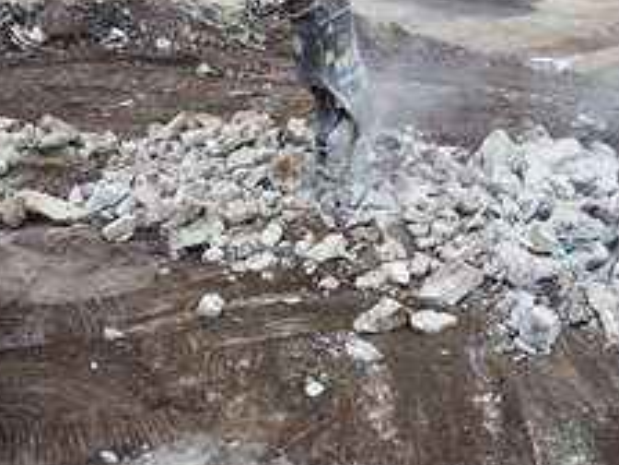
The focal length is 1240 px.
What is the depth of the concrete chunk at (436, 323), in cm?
898.4
